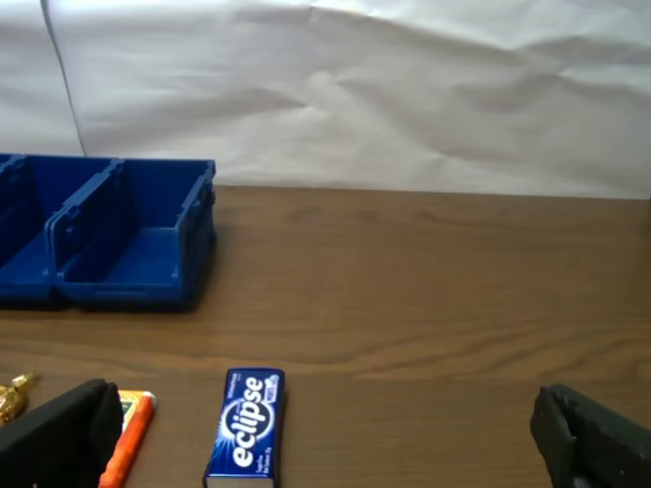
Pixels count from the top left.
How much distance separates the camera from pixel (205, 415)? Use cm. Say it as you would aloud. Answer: Twenty-nine centimetres
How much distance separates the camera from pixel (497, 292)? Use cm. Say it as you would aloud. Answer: Forty-two centimetres
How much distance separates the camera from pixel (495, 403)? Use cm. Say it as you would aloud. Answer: Thirty-one centimetres
